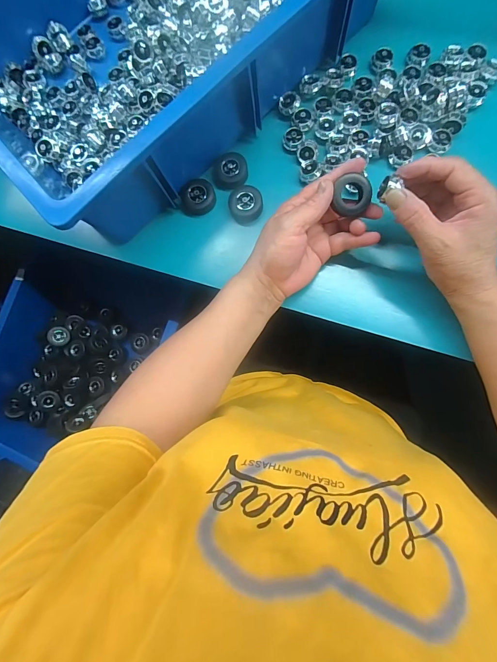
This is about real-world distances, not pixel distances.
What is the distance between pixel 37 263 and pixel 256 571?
583 millimetres

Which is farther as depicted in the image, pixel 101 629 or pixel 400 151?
pixel 400 151

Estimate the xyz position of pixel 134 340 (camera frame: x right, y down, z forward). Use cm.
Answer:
(-21.1, 1.7, 60.4)

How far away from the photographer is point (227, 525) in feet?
0.586

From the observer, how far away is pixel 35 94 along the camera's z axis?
1.295 ft

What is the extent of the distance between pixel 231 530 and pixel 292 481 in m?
0.050

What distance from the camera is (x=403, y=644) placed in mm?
143

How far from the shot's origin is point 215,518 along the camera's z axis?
184mm

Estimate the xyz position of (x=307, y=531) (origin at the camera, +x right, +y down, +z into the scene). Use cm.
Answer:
(3.3, 11.1, 18.5)

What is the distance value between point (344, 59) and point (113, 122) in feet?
0.915

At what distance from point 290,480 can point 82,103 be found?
1.529ft

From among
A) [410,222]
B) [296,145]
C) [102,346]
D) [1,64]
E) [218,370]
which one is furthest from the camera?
[102,346]

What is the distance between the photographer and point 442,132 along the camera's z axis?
340 mm

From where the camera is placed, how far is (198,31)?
362 mm

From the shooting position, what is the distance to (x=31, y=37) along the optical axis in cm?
40.5

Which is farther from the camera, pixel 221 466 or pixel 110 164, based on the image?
pixel 110 164

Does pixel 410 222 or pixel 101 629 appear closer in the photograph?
pixel 101 629

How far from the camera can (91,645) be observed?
0.137 m

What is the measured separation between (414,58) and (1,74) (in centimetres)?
50.3

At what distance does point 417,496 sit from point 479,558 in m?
0.040

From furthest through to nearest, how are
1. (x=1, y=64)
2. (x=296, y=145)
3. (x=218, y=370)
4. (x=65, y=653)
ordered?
1. (x=1, y=64)
2. (x=296, y=145)
3. (x=218, y=370)
4. (x=65, y=653)

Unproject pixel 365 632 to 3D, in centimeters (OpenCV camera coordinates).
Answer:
(5.1, 13.0, 14.5)

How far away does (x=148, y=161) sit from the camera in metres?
0.282
